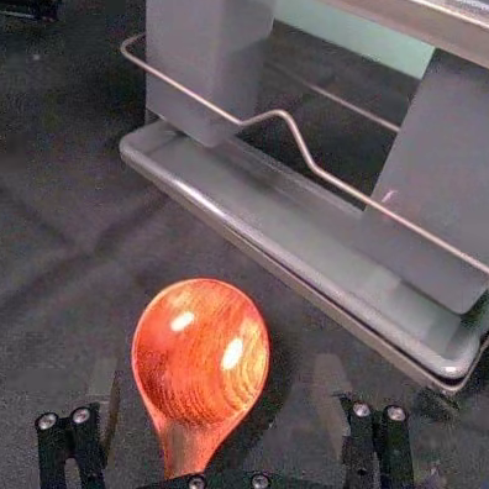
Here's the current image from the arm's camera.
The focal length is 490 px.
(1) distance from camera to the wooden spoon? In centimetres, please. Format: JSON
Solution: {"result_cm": 21.6}
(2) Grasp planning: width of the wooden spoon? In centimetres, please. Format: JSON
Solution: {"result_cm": 5.7}
